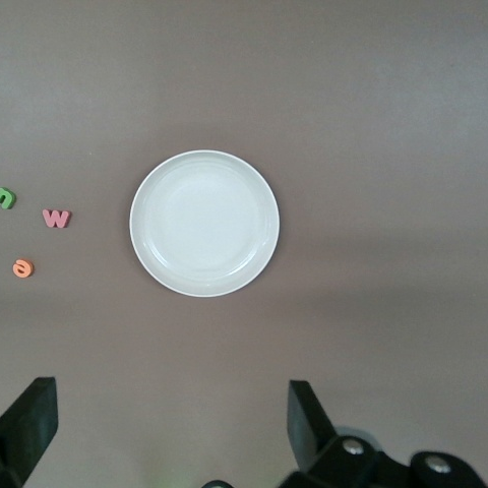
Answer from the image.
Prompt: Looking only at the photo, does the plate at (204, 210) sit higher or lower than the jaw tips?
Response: higher

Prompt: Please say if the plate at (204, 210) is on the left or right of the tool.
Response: right

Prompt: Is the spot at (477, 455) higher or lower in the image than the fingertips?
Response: lower

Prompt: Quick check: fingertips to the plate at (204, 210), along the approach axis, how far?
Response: ~38.5cm

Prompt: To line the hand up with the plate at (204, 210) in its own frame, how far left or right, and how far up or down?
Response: right by 1.9cm and up by 6.3cm

